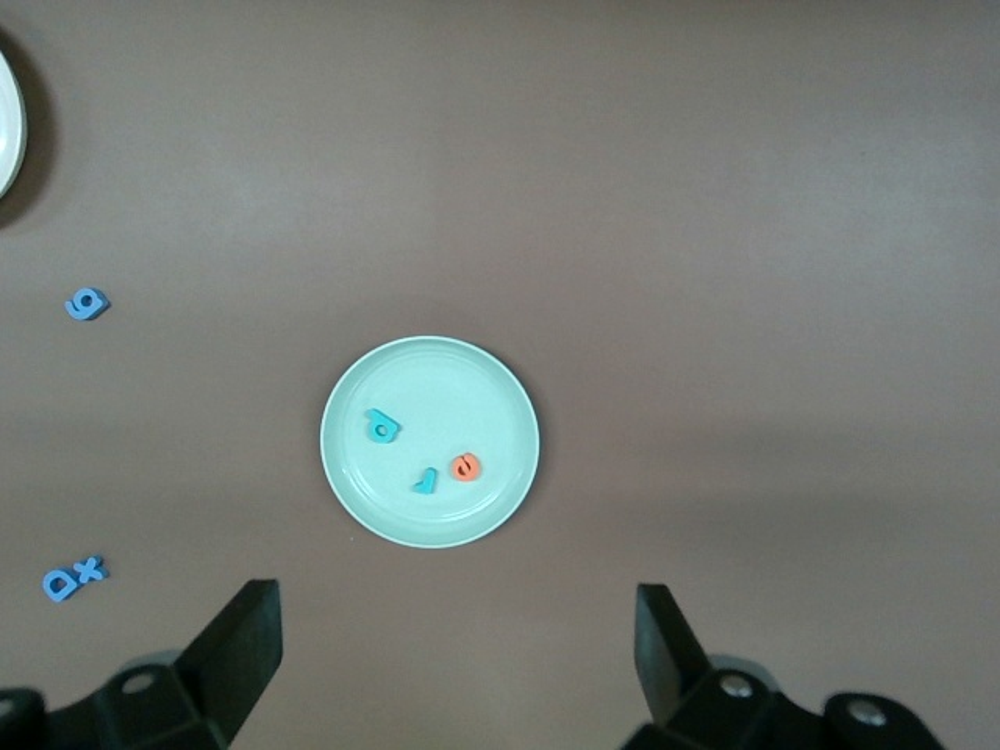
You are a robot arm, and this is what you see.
The real-world width of the blue plate @ (422, 402) is close to 7.8 in.
